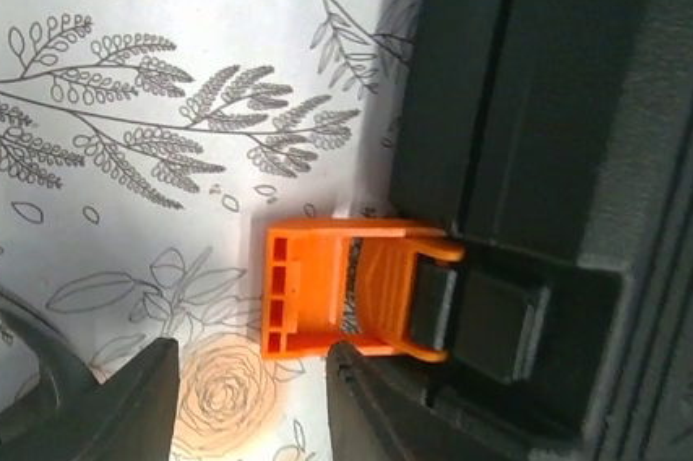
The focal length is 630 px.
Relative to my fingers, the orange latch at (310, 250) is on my right.
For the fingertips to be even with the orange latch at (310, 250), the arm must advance 2.9 centimeters.
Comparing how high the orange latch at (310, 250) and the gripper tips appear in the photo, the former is higher.
